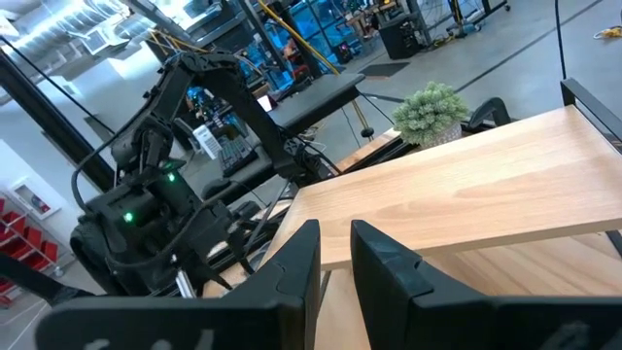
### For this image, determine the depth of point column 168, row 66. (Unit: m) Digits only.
0.513

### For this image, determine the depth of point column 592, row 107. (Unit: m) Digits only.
0.294

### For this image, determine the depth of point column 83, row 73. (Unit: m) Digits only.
4.464

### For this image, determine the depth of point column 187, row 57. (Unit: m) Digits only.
0.527

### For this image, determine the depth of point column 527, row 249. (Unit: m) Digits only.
0.409

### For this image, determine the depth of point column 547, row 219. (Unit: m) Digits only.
0.263

